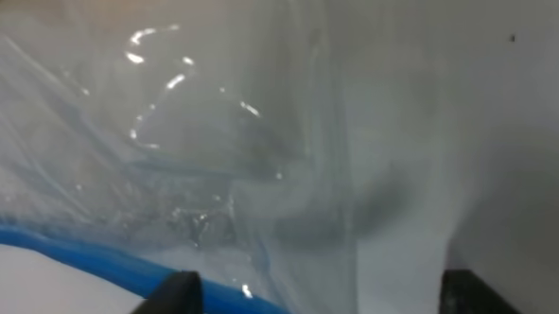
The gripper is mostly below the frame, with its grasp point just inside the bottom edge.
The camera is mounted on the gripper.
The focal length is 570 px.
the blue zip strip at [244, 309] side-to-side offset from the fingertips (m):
left 0.018
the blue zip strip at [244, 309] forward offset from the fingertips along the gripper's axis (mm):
28
